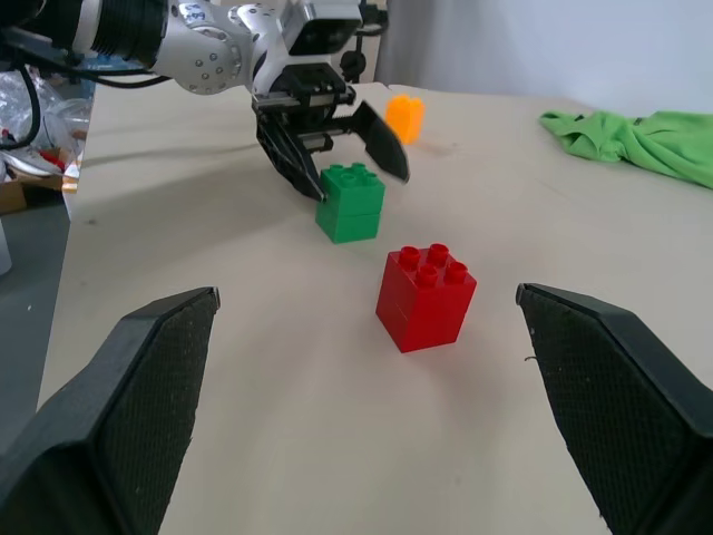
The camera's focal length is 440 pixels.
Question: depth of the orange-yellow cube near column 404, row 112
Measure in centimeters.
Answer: 46.7 cm

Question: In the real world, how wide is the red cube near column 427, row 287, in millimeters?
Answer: 42 mm

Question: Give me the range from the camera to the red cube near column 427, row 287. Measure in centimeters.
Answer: 19.1 cm

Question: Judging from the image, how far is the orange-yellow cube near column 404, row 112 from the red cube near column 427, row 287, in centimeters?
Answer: 32.6 cm

